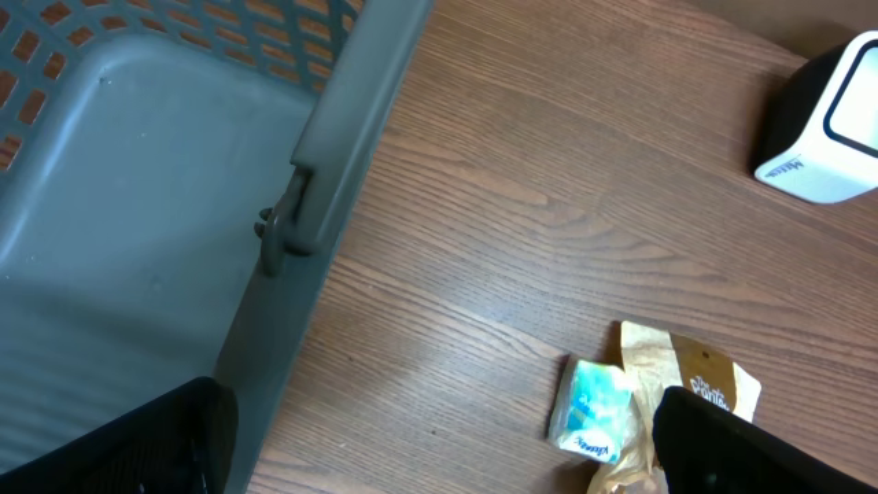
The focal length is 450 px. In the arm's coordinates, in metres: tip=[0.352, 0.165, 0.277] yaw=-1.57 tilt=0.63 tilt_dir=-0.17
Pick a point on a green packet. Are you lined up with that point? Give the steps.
Green packet: at (590, 413)
Going straight down, the gripper lands at: (395, 341)
Offset right in the image ≈ 0.153 m
Offset up in the image ≈ -0.054 m
Image right, in the arm's axes = (cos(yaw), sin(yaw)) = (cos(-1.57), sin(-1.57)) = (0.001, -1.000)
Image up, in the arm's axes = (-sin(yaw), cos(yaw)) = (1.000, 0.001)
Move = offset right × image right + offset up × image up = 0.153 × (0.001, -1.000) + (-0.054) × (1.000, 0.001) = (-0.054, -0.153) m
New position = tip + move = (0.352, 0.165) + (-0.054, -0.153) = (0.298, 0.012) m
Distance to move = √((-0.054)² + (-0.153)²) = 0.162 m
Lined up (within 0.02 m)? 0.162 ≥ 0.02, so no
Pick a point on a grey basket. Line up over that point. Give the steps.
Grey basket: at (169, 95)
Going straight down, the gripper lands at: (395, 341)
Offset right in the image ≈ -0.198 m
Offset up in the image ≈ 0.204 m
Image right, in the arm's axes = (cos(yaw), sin(yaw)) = (cos(-1.57), sin(-1.57)) = (0.001, -1.000)
Image up, in the arm's axes = (-sin(yaw), cos(yaw)) = (1.000, 0.001)
Move = offset right × image right + offset up × image up = -0.198 × (0.001, -1.000) + 0.204 × (1.000, 0.001) = (0.204, 0.198) m
New position = tip + move = (0.352, 0.165) + (0.204, 0.198) = (0.556, 0.363) m
Distance to move = √(0.204² + 0.198²) = 0.284 m
Lined up to begin with (within 0.02 m)? 0.284 ≥ 0.02, so no
